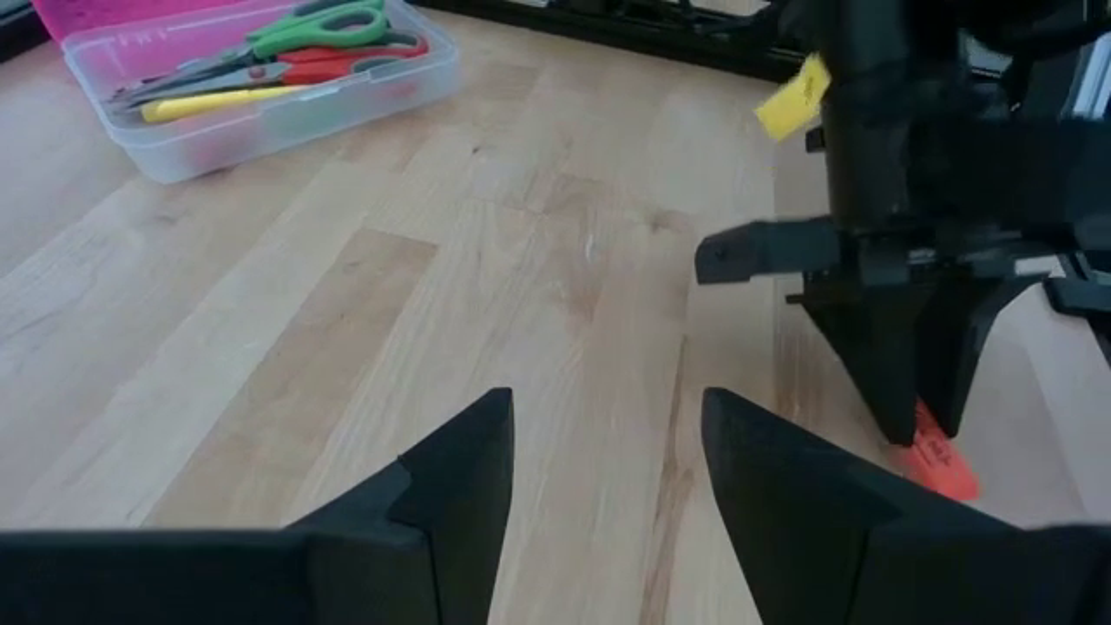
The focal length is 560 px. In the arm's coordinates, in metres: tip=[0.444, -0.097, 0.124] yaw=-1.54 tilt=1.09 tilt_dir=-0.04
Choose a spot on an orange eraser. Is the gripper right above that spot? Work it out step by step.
Orange eraser: at (931, 459)
Spot straight below the gripper: (544, 602)
Error right in the image ≈ 0.163 m
Error up in the image ≈ 0.054 m
Image right, in the arm's axes = (cos(yaw), sin(yaw)) = (cos(-1.54), sin(-1.54)) = (0.031, -1.000)
Image up, in the arm's axes = (-sin(yaw), cos(yaw)) = (1.000, 0.031)
Move = error right * image right + error up * image up = 0.163 * (0.031, -1.000) + 0.054 * (1.000, 0.031) = (0.059, -0.161) m
Target = tip + move = (0.444, -0.097) + (0.059, -0.161) = (0.503, -0.258) m
Length of the move = sqrt(0.059^2 + (-0.161)^2) = 0.171 m
Lined up (within 0.02 m)? 0.171 >= 0.02, so no
